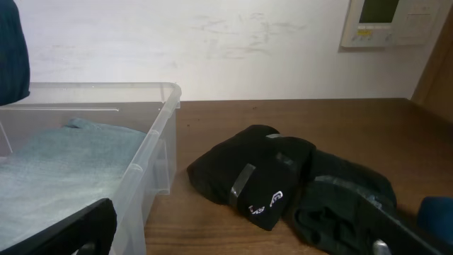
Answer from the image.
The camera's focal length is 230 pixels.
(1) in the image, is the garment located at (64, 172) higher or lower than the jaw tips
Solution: higher
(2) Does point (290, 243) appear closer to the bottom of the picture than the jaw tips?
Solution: yes
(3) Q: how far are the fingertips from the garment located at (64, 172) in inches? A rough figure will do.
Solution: 11 inches
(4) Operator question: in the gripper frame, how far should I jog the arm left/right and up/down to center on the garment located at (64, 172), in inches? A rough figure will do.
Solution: left 8 inches; down 4 inches
